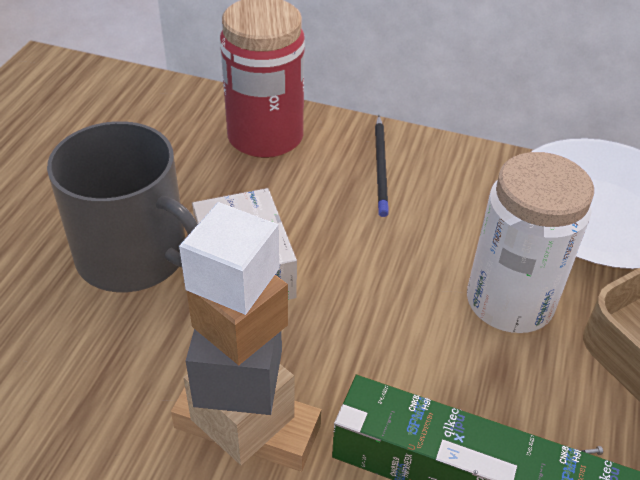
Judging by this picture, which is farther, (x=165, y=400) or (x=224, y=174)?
(x=224, y=174)

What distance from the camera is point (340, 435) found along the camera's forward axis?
1.631 ft

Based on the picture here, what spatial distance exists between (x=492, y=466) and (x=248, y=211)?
10.58 inches

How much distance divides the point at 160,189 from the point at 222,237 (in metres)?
0.188

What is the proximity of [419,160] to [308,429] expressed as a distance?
0.316 m

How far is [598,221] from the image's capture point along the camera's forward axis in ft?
2.229

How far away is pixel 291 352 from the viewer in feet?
1.903

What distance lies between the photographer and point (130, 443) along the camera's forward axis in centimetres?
52.5

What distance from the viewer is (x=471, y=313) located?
0.610 meters

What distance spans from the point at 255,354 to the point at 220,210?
85 mm

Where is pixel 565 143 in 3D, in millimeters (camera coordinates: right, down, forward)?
(226, -89, 724)

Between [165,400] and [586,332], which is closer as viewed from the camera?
[165,400]

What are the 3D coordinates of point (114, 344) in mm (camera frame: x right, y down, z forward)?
(-152, 77, 581)

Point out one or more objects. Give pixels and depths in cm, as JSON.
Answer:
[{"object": "mug", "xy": [125, 225], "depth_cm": 56.7}, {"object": "pen", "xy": [381, 169], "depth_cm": 71.3}]

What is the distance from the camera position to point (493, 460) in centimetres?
47.4

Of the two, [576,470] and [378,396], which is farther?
[378,396]

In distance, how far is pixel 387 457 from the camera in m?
0.493

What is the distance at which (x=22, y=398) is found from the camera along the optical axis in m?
0.547
